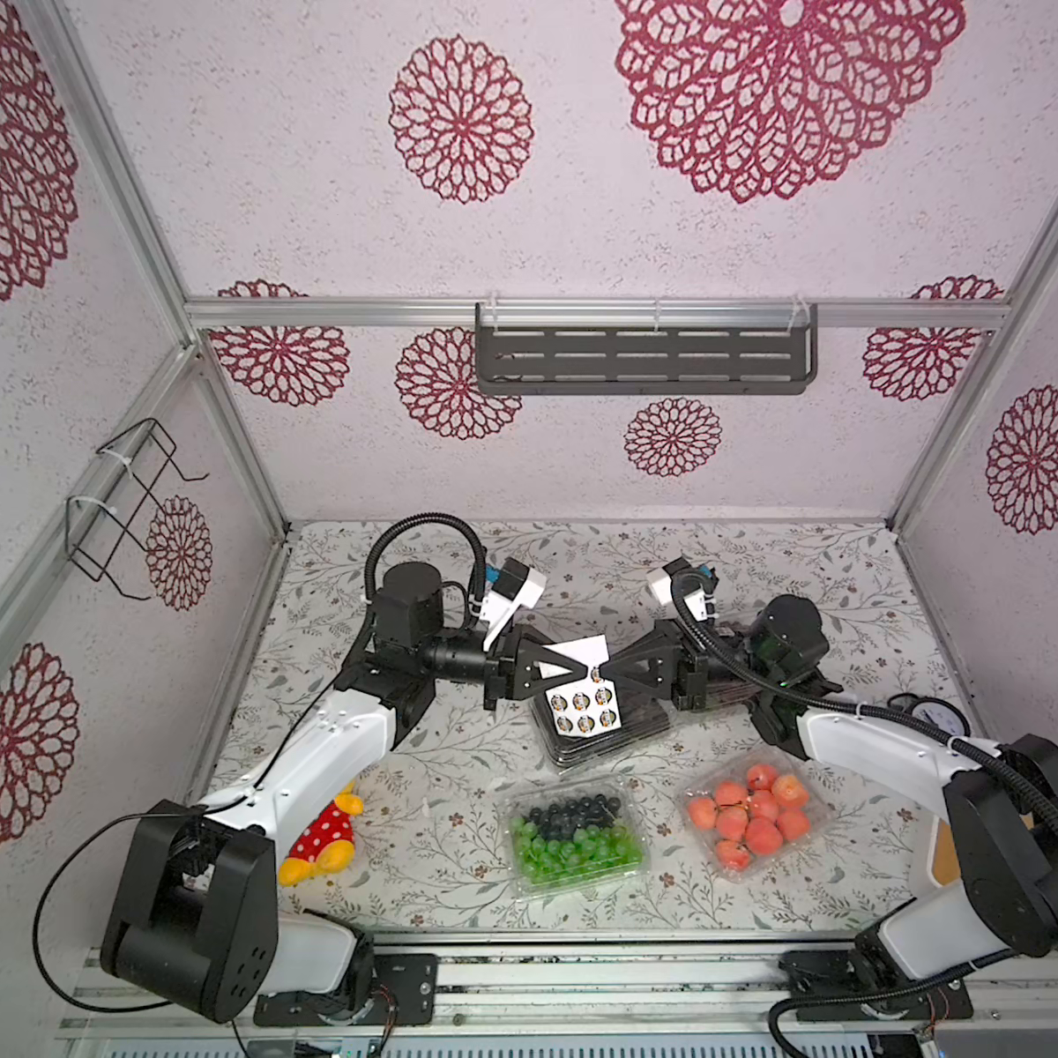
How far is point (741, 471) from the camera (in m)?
1.20
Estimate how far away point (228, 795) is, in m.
0.47
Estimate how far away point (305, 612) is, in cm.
111.5
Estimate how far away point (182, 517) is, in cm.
97.7
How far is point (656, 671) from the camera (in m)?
0.69
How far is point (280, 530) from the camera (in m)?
1.26
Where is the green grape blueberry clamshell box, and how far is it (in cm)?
(559, 838), 83.0 cm
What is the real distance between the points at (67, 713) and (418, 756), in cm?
42.1
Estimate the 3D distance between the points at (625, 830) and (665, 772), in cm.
13.4
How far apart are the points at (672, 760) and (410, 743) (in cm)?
38.0
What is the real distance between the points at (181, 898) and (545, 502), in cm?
90.4
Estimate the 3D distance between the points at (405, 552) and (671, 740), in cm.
58.3
